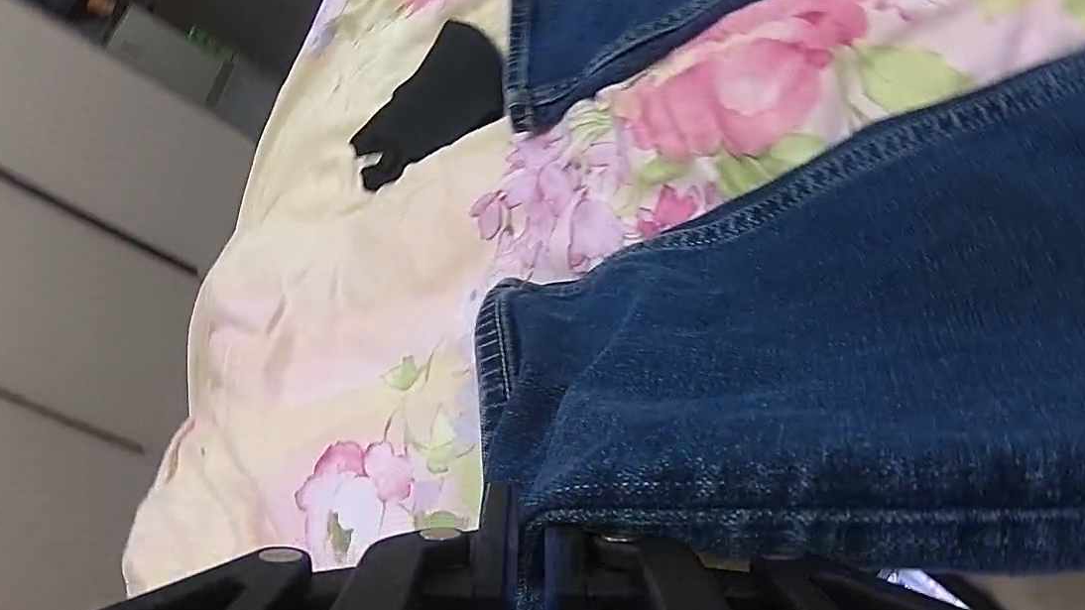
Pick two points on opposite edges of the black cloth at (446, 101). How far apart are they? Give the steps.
Actual span: about 11.7 cm
Opposite edges: (374, 190), (493, 45)
Apparent span = sqrt((493 - 374)^2 + (190 - 45)^2) = 188 px
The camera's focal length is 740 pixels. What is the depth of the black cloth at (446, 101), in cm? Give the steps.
Distance = focal length * actual span / apparent span = 740 * 11.7 / 188 = 46.1 cm
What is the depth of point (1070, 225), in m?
0.154
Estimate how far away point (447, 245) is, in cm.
36.7
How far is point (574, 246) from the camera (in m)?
0.301
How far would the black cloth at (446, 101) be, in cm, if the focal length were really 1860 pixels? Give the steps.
Distance = focal length * actual span / apparent span = 1860 * 11.7 / 188 = 115.8 cm
